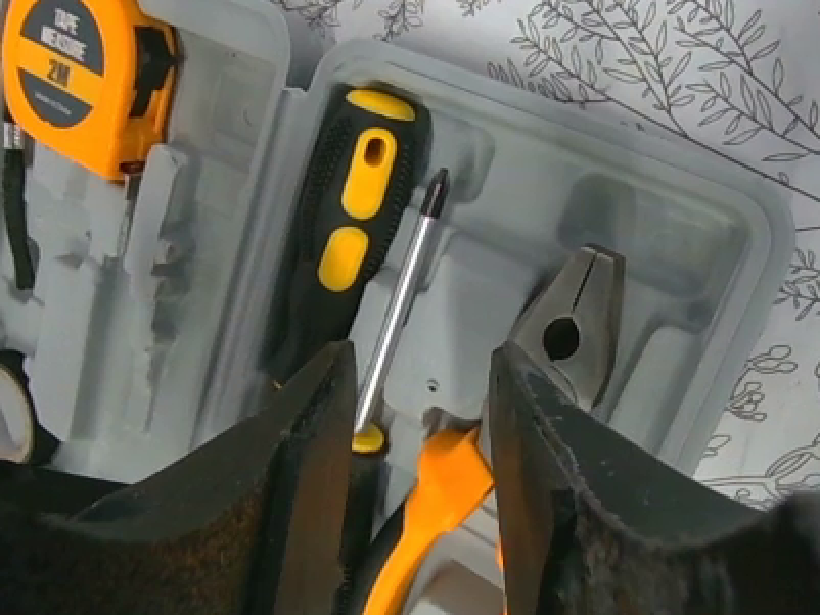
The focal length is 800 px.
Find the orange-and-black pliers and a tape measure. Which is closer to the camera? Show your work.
Orange-and-black pliers: pixel (565, 329), depth ≈ 18.6 cm
Tape measure: pixel (86, 60), depth ≈ 23.9 cm
Compare the depths: 18.6 < 23.9
Answer: orange-and-black pliers
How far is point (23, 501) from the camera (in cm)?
16.1
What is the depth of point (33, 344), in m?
0.29
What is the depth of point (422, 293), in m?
0.21
